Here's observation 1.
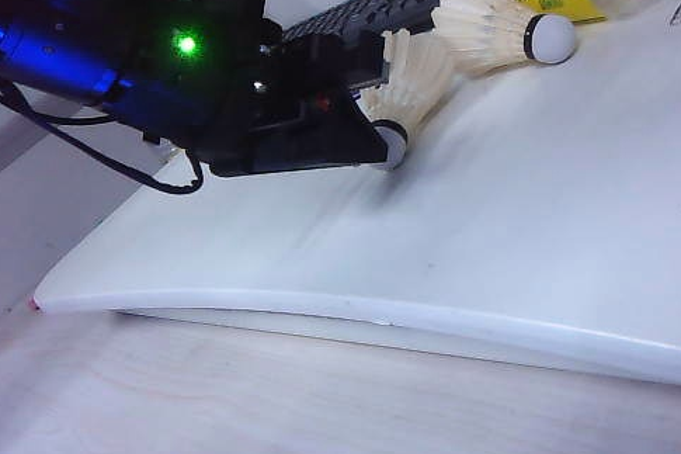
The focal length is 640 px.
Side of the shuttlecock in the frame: right.
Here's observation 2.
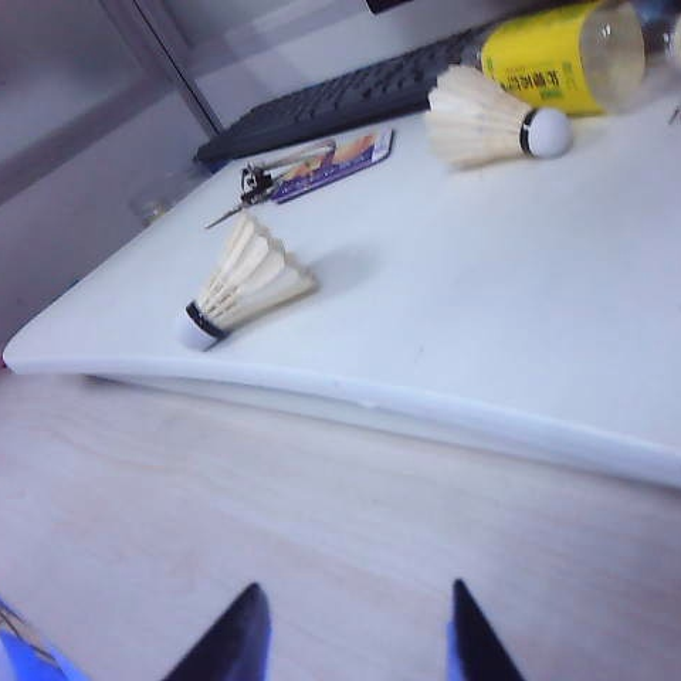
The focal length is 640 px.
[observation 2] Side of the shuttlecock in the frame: right.
